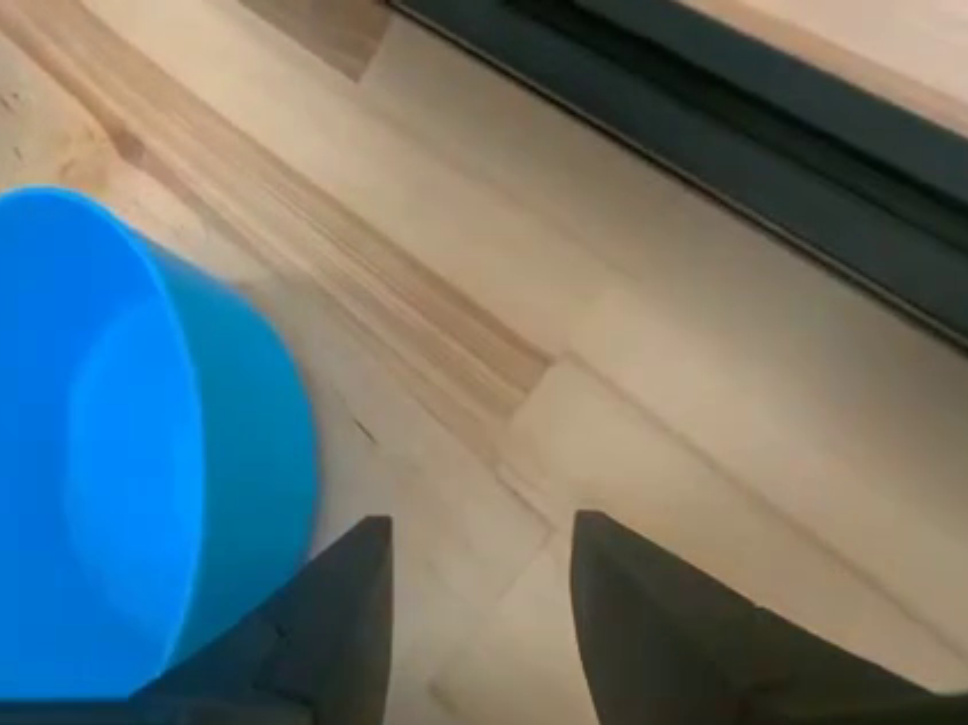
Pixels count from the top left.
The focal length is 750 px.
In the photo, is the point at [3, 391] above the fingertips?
yes
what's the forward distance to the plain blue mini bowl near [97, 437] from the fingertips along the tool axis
around 0.096 m
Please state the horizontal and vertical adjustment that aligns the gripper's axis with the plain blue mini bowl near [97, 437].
left by 0.099 m, then down by 0.022 m
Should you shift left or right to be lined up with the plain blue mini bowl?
left
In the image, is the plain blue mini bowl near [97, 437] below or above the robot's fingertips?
above
